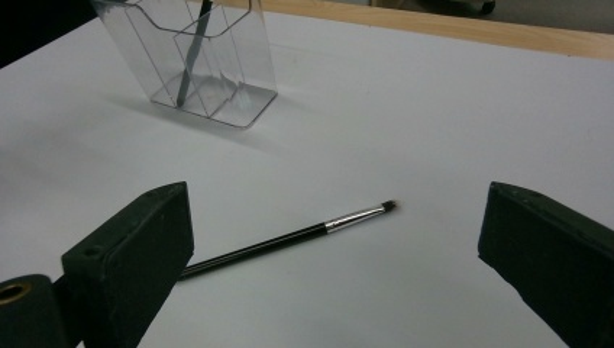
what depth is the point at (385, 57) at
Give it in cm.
32.8 centimeters, roughly.

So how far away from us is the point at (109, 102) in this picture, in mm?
329 millimeters from the camera.

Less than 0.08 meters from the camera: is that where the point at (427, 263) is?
nope

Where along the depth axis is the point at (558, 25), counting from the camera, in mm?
It's roughly 1448 millimeters from the lens.

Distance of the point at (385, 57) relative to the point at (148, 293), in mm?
~321 millimeters

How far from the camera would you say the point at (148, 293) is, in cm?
Maybe 6.9 centimeters.

